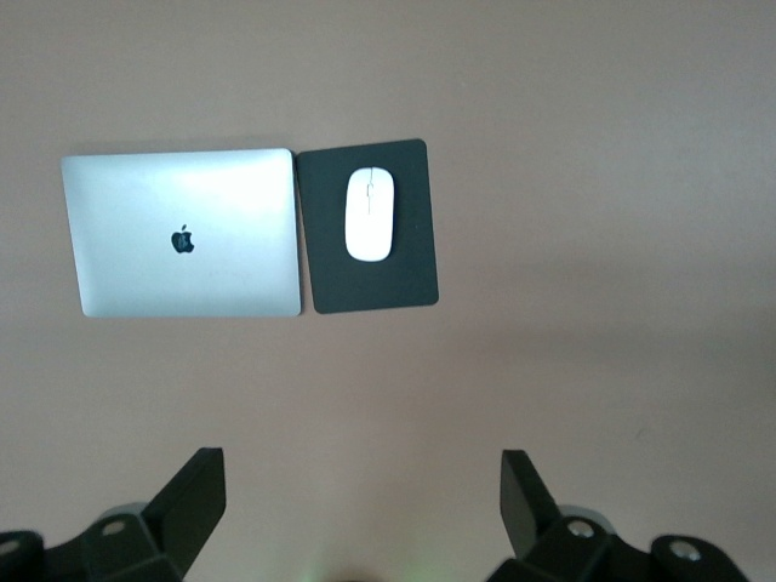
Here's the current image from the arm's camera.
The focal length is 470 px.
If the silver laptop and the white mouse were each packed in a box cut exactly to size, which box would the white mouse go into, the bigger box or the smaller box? The smaller box.
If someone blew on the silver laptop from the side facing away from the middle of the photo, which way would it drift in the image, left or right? Right.
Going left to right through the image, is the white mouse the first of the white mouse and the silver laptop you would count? No.
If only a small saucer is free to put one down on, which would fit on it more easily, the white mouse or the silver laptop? The white mouse.
